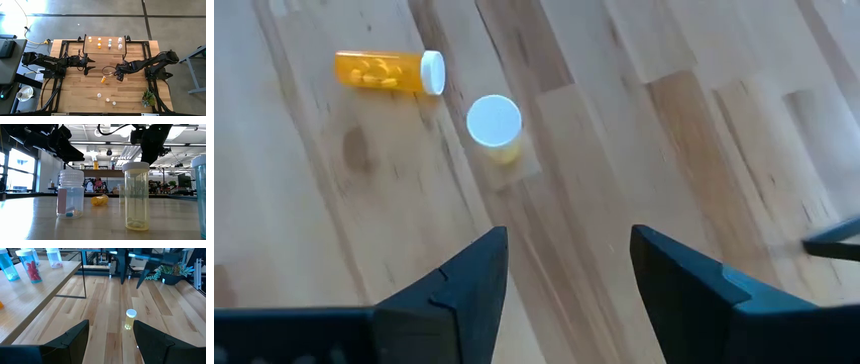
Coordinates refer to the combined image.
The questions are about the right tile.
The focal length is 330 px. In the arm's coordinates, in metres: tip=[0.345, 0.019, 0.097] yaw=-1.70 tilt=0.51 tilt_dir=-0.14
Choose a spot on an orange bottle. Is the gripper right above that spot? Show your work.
Orange bottle: pixel (379, 70)
Spot straight below the gripper: (558, 234)
Offset right in the picture: about -0.112 m
Offset up in the picture: about 0.101 m
Picture right, in the arm's axes = (cos(yaw), sin(yaw)) = (cos(-1.70), sin(-1.70)) = (-0.129, -0.992)
Picture up, in the arm's axes = (-sin(yaw), cos(yaw)) = (0.992, -0.129)
Move = offset right * picture right + offset up * picture up = -0.112 * (-0.129, -0.992) + 0.101 * (0.992, -0.129) = (0.115, 0.098) m
Target = tip + move = (0.345, 0.019) + (0.115, 0.098) = (0.460, 0.117) m
Distance to move = sqrt(0.115^2 + 0.098^2) = 0.151 m
Lined up (within 0.02 m)? 0.151 >= 0.02, so no
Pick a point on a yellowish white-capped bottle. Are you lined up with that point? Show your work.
Yellowish white-capped bottle: pixel (494, 123)
Spot straight below the gripper: (558, 234)
Offset right in the picture: about -0.034 m
Offset up in the picture: about 0.053 m
Picture right, in the arm's axes = (cos(yaw), sin(yaw)) = (cos(-1.70), sin(-1.70)) = (-0.129, -0.992)
Picture up, in the arm's axes = (-sin(yaw), cos(yaw)) = (0.992, -0.129)
Move = offset right * picture right + offset up * picture up = -0.034 * (-0.129, -0.992) + 0.053 * (0.992, -0.129) = (0.057, 0.027) m
Target = tip + move = (0.345, 0.019) + (0.057, 0.027) = (0.402, 0.046) m
Distance to move = sqrt(0.057^2 + 0.027^2) = 0.063 m
Lined up (within 0.02 m)? 0.063 >= 0.02, so no
